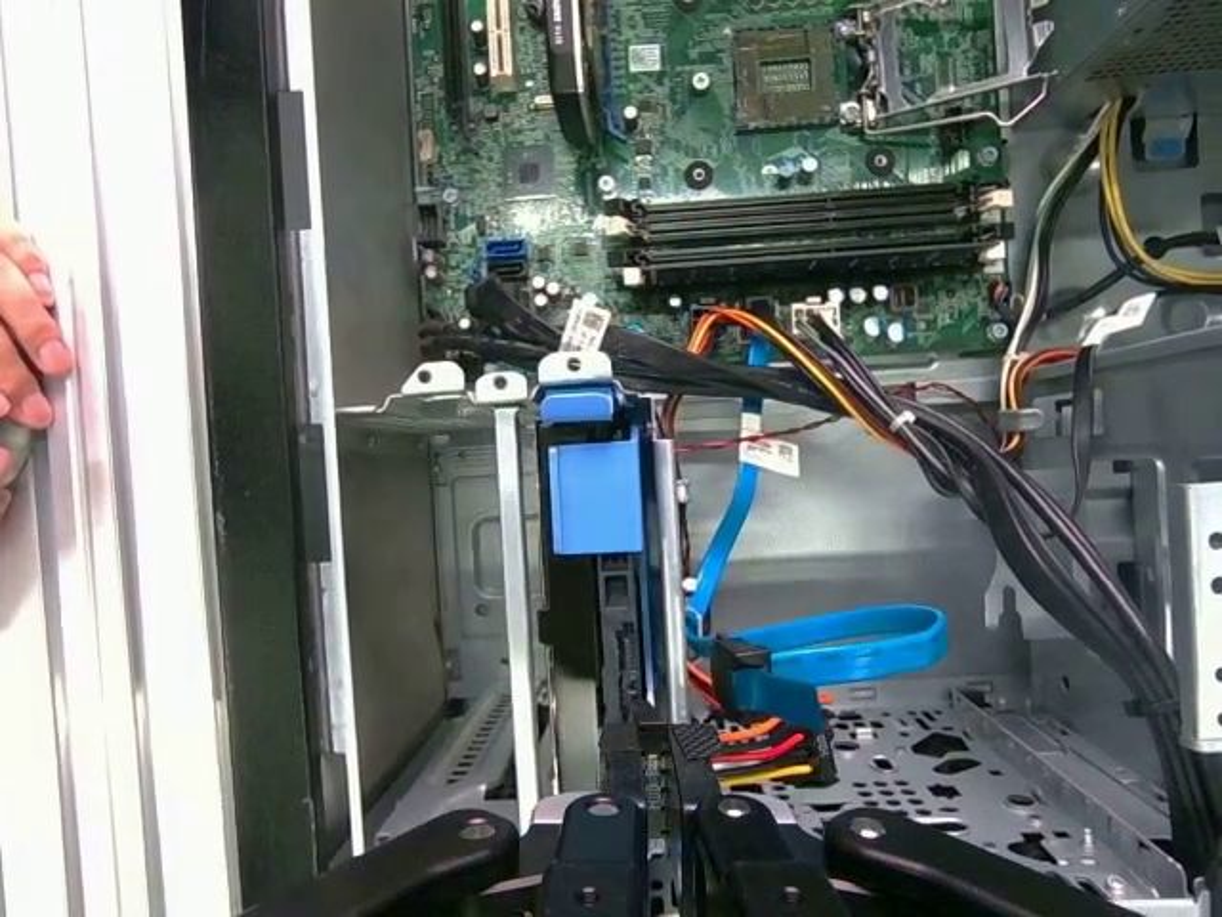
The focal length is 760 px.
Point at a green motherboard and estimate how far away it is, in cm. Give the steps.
Pixel: (722, 94)
Opposite edges: (417, 178), (1003, 178)
Size in pixels = 1003 - 417 = 586 px
Real size ~ 24.4 cm
Depth = focal length * real size / size in pixels = 760 * 24.4 / 586 = 31.6 cm
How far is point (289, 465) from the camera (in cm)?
16.8
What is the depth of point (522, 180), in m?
0.320
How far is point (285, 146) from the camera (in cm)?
17.1
